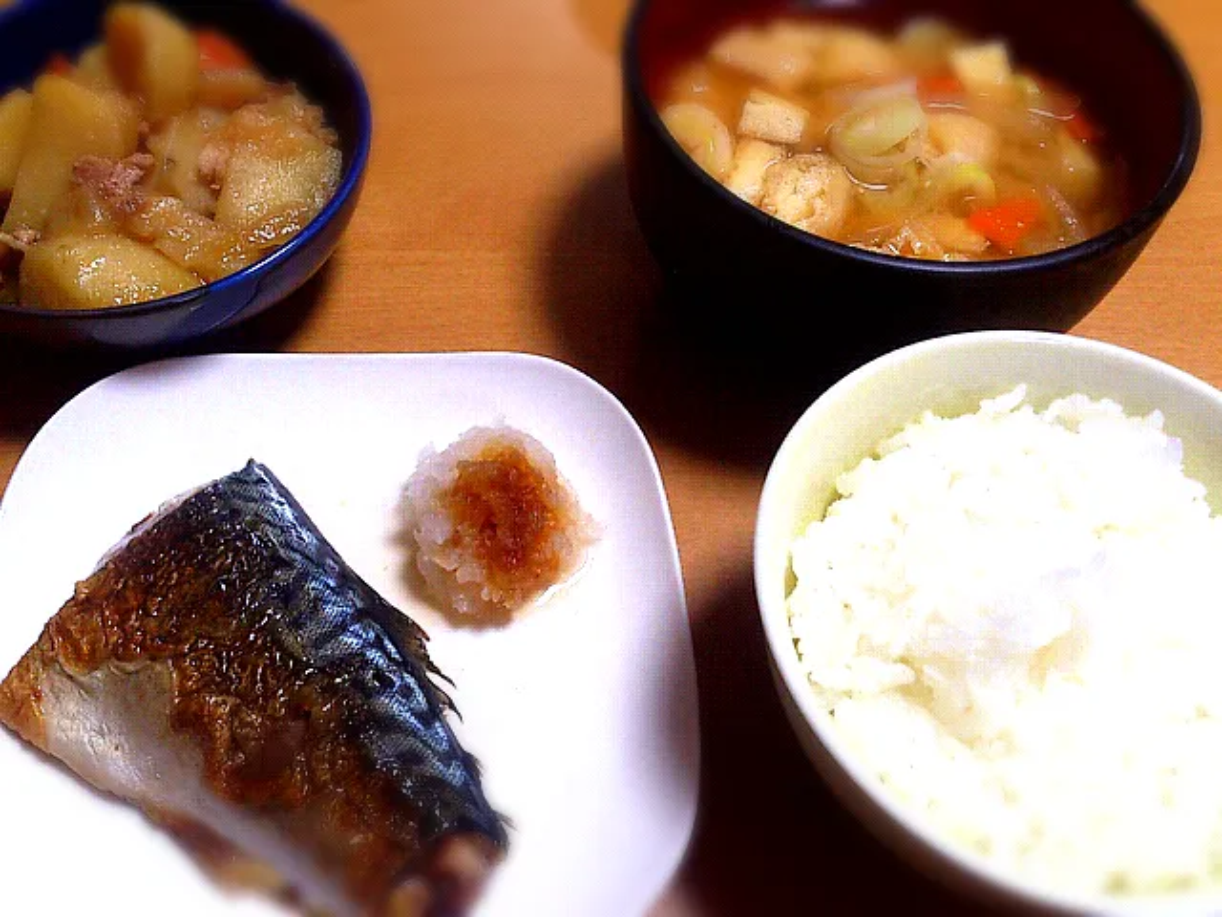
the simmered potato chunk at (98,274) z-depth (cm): 37
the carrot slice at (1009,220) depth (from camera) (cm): 37
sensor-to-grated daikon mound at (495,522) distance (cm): 36
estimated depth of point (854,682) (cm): 31
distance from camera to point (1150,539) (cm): 32
